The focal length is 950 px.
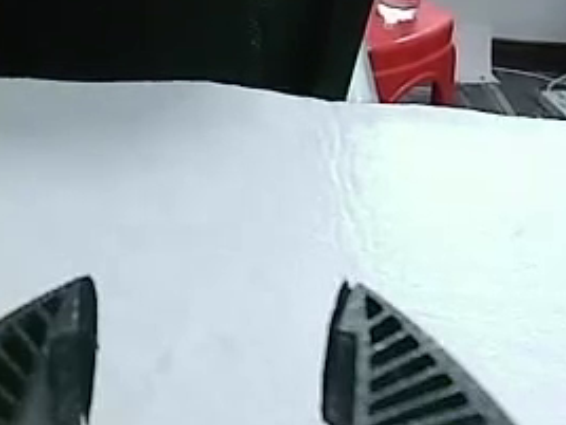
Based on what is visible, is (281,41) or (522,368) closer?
(522,368)

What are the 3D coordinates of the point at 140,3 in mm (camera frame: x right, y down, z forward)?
(-94, -139, 621)

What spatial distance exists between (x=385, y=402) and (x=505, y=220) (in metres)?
0.328

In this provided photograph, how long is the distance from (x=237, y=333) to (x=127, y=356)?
42 mm

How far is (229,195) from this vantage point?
0.419m

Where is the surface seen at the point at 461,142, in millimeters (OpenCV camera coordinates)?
(87, -35, 484)

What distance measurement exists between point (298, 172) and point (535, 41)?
1999 millimetres

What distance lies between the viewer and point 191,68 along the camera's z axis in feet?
2.177

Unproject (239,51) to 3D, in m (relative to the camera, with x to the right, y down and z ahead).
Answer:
(-0.029, -0.110, 0.647)

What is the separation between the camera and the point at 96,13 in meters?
0.628

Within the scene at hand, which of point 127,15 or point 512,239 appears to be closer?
point 512,239

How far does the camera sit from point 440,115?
0.504m

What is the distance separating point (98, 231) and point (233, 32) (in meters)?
0.284

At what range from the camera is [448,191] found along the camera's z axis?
0.446 metres

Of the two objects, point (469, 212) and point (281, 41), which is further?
point (281, 41)

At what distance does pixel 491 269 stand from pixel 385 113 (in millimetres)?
126

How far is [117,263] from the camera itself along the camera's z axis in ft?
1.218

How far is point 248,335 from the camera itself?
13.73 inches

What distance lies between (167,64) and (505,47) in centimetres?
178.6

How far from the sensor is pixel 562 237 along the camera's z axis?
1.405ft

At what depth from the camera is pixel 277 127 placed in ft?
1.554
